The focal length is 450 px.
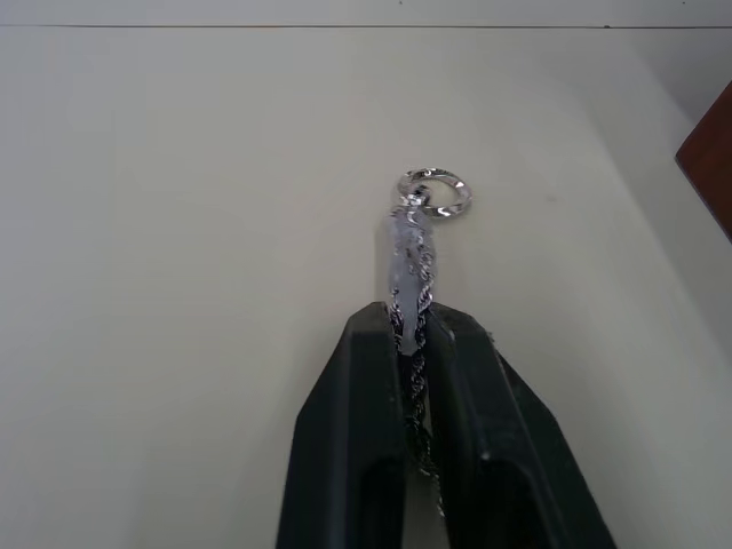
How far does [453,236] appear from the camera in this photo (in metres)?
0.119

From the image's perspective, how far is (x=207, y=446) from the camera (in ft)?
0.287

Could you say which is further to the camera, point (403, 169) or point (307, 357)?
point (403, 169)

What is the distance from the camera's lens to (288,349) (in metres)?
0.099

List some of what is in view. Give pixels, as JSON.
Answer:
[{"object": "silvery chain", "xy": [407, 257]}]

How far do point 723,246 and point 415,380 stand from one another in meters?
0.099

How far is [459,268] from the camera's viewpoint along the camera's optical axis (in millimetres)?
113

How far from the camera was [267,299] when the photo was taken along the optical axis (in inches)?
4.20

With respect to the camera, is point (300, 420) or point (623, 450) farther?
point (623, 450)

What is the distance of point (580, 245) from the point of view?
120 mm

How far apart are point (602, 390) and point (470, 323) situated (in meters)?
0.037

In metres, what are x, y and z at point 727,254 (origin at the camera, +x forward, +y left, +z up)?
(0.120, -0.098, 0.006)

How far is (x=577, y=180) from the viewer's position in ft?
0.438

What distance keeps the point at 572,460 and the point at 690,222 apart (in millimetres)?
100

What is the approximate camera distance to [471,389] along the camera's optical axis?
66 mm

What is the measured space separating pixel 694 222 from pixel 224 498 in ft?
0.455

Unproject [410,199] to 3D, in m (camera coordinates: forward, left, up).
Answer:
(0.123, -0.012, 0.020)

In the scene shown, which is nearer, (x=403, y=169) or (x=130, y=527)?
(x=130, y=527)
